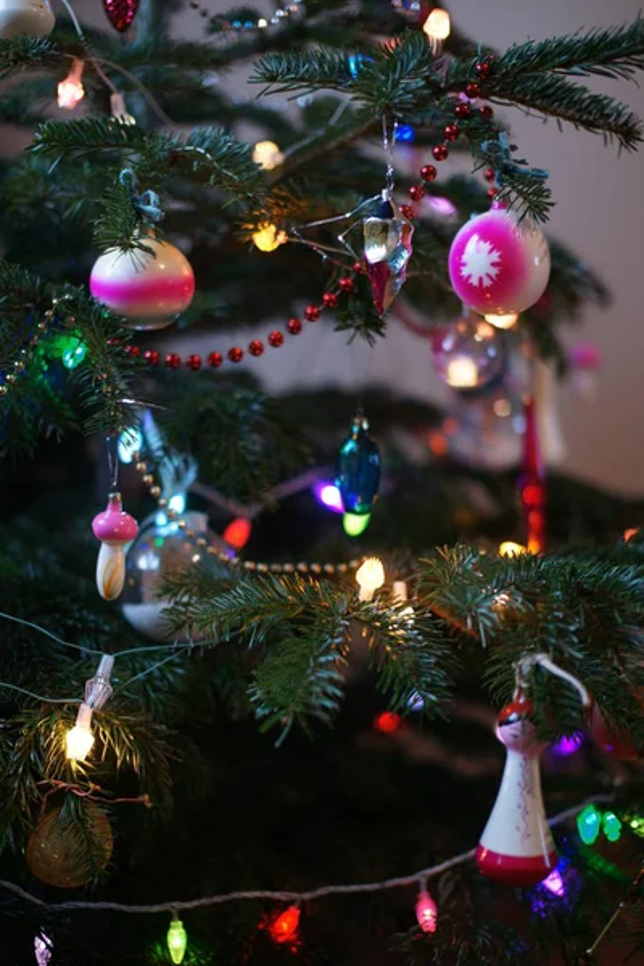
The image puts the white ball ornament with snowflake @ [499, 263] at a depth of 91.3 centimeters.
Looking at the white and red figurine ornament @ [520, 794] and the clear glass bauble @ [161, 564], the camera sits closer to the white and red figurine ornament.
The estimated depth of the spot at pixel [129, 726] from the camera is 90.3 centimeters.
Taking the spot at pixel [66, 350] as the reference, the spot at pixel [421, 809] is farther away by 23.0 centimeters.
